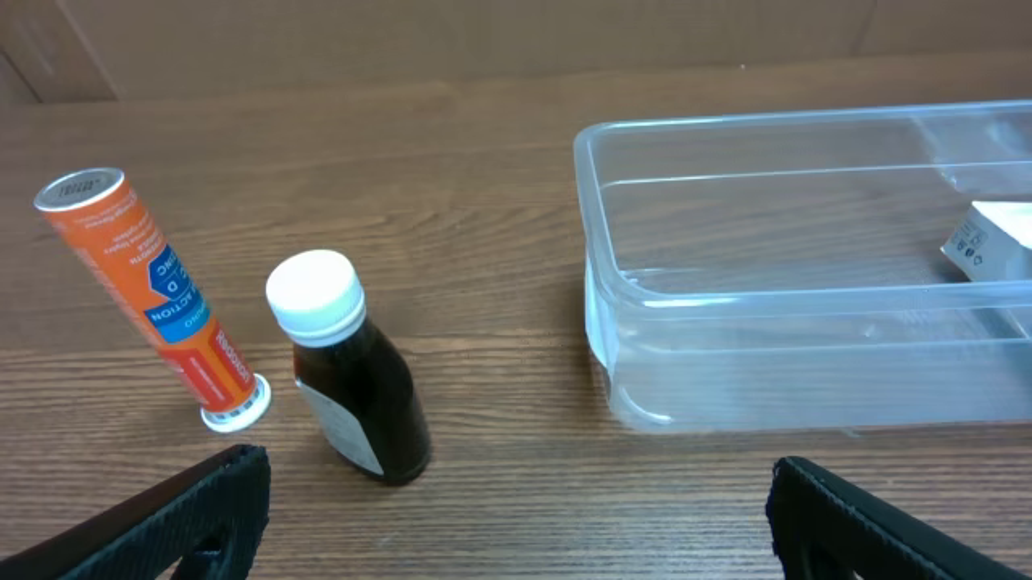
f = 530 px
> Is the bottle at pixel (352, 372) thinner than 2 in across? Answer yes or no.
yes
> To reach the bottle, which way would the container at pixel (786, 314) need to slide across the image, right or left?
left
